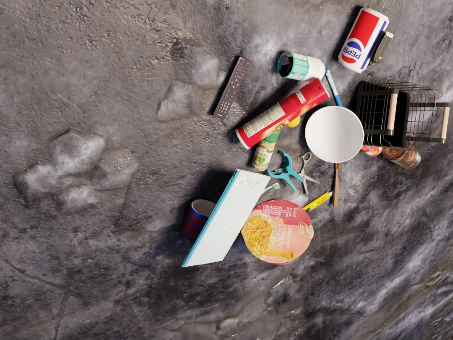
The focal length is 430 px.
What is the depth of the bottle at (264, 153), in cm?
102.2
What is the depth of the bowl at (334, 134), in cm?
108.0
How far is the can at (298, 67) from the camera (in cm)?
94.2
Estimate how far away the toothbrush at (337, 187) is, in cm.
125.6
